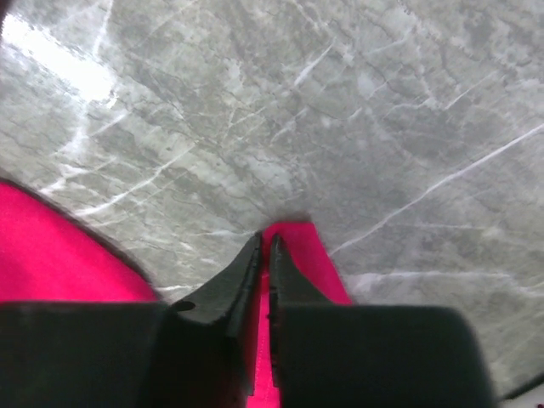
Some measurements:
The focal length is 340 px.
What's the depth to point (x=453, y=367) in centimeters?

3.0

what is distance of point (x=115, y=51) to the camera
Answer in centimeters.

10.7

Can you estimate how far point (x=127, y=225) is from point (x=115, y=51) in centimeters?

6.8

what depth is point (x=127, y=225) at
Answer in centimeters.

14.0

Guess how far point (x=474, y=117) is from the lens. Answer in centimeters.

13.1

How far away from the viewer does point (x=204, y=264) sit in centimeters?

15.4

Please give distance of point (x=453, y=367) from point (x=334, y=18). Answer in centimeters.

10.9

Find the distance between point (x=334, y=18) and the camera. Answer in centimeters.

10.9

